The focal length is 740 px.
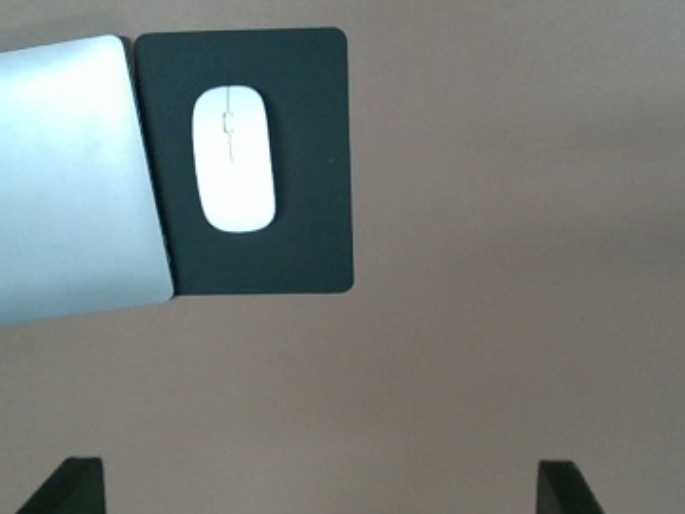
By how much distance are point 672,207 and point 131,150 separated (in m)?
0.426

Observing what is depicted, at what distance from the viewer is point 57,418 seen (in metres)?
0.643

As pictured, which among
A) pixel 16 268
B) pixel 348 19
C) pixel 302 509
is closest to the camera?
pixel 348 19

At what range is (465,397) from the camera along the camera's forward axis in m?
0.618

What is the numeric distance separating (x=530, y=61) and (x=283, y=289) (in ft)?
0.867

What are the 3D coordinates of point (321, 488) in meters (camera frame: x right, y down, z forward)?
(-0.018, 0.199, 0.646)

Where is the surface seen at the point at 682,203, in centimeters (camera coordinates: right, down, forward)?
(26.8, -4.2, 56.8)

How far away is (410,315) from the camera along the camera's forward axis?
0.603m

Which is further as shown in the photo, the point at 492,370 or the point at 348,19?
the point at 492,370

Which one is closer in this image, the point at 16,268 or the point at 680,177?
the point at 680,177

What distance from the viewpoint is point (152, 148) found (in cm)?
58.0

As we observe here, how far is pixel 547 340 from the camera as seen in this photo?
60.2 centimetres

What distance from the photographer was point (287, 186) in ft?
1.909

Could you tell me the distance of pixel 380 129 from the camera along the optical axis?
1.862 ft

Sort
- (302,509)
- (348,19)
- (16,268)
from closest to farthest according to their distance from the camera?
1. (348,19)
2. (16,268)
3. (302,509)

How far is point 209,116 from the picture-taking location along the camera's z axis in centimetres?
56.7

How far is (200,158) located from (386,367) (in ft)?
0.745

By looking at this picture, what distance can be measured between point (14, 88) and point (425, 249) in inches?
13.48

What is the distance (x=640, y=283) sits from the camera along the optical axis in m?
0.586

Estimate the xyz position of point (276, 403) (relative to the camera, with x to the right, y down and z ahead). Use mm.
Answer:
(-56, 122, 629)

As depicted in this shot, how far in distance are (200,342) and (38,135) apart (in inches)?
8.18

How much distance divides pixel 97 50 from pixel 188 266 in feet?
0.595

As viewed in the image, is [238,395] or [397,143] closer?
[397,143]
